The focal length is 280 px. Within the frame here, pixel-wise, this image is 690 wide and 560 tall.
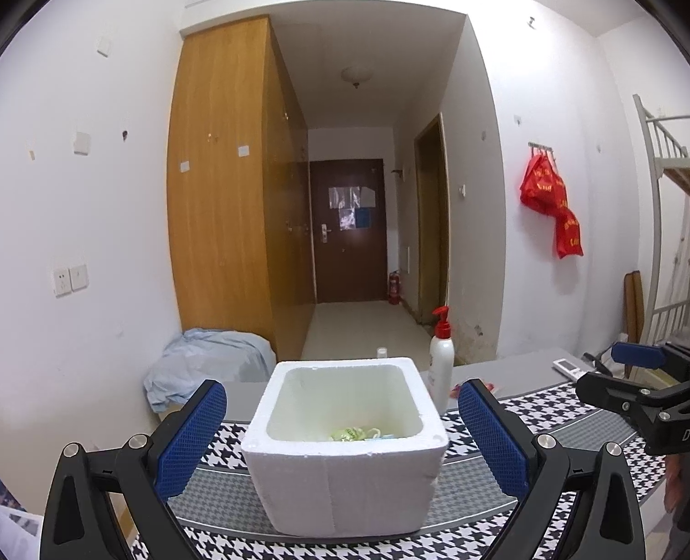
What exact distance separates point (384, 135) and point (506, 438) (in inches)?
165.83

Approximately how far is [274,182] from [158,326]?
1063mm

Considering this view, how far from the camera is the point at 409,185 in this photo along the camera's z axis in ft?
10.15

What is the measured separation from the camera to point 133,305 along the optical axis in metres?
1.02

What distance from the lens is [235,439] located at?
0.40 meters

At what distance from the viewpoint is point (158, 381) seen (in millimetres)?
1000

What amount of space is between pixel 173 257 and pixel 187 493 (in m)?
1.42

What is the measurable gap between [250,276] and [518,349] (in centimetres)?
160.4

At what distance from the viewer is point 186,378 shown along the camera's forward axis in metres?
1.04

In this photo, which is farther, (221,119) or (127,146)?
(221,119)

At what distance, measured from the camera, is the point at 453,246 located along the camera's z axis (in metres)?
2.04

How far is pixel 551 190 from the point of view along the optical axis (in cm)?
113.0

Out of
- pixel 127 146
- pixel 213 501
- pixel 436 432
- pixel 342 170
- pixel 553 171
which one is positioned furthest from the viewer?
pixel 342 170

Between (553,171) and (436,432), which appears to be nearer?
(436,432)

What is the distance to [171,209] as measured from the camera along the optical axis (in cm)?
133.1

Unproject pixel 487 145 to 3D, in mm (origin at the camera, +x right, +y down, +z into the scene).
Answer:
(830, -802, 1355)

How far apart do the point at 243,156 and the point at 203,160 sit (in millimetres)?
242

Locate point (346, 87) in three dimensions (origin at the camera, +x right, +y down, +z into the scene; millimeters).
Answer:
(20, -1979, 2389)

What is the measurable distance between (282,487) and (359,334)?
2.66 m

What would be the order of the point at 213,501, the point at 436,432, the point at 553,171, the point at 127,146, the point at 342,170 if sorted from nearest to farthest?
1. the point at 436,432
2. the point at 213,501
3. the point at 127,146
4. the point at 553,171
5. the point at 342,170

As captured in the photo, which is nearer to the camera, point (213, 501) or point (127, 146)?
point (213, 501)

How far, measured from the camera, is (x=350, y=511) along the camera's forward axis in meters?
0.21

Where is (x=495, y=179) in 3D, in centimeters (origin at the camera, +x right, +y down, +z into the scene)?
(84.0, -57.6, 133.9)
